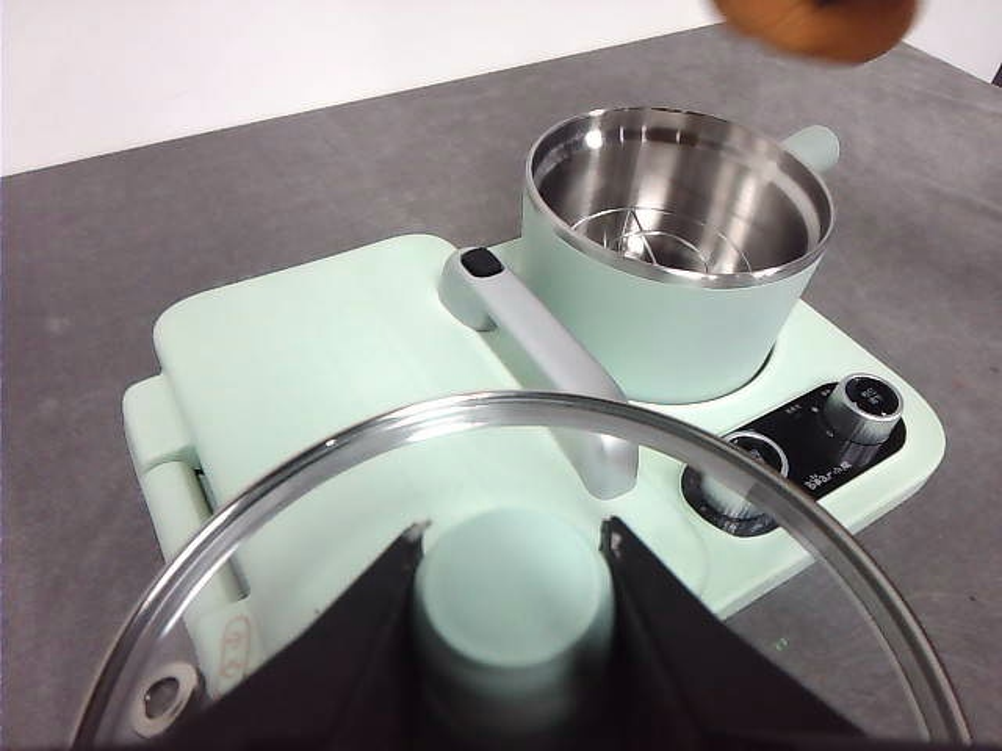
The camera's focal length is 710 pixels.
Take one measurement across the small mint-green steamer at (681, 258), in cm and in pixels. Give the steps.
Real span ~ 14.1 cm
Edges: (524, 240), (812, 273)
Span in the image = sqrt((812 - 524)**2 + (273 - 240)**2) = 290 px
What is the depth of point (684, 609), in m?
0.090
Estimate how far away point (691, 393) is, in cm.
37.0
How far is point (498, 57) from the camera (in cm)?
73.9
